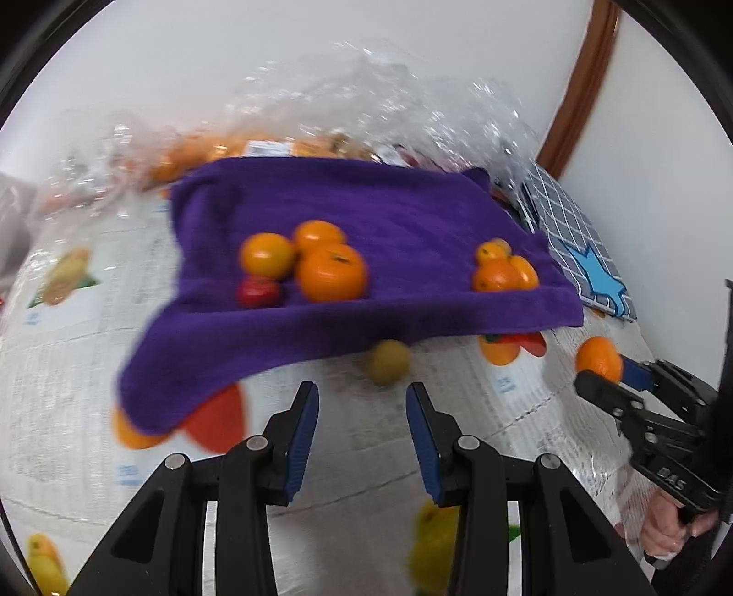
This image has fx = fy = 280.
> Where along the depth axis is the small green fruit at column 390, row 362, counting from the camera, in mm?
Approximately 151 mm.
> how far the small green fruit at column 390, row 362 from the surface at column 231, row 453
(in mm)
Approximately 99 mm.
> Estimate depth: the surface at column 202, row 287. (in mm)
Approximately 130 mm.
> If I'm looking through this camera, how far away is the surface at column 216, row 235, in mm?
Approximately 178 mm.
